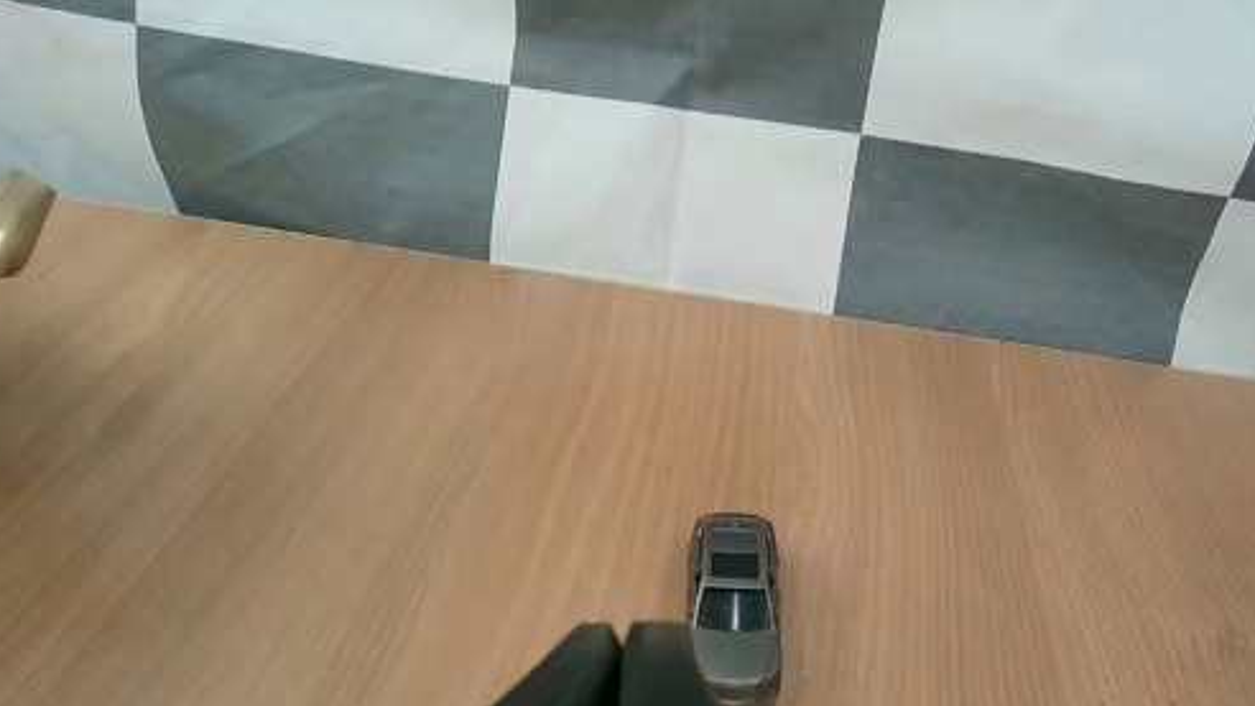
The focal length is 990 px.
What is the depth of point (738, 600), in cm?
27.1
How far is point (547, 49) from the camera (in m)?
0.427
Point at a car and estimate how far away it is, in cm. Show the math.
Pixel: (730, 544)
Edge pixels: (690, 612), (779, 610)
Span in the image = sqrt((779 - 690)^2 + (612 - 610)^2) = 89 px
True span ≈ 2.4 cm
Distance from the camera = focal length * true span / span in the image = 990 * 2.4 / 89 = 26.7 cm
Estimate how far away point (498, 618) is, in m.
0.281
